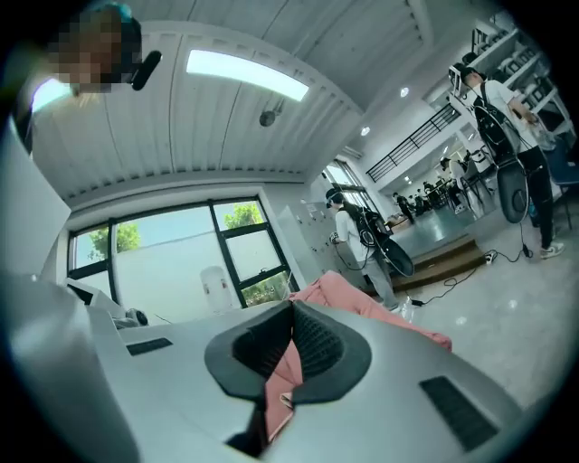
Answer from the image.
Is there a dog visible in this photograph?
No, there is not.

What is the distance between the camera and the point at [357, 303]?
2.1 ft

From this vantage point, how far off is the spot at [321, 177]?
13.2 ft

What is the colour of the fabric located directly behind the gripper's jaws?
Pink

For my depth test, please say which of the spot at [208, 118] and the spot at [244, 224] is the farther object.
The spot at [244, 224]

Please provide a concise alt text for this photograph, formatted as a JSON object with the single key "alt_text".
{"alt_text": "Fisheye view from a gripper inside a bright room, with people wearing headsets and backpack-like equipment standing to the right."}

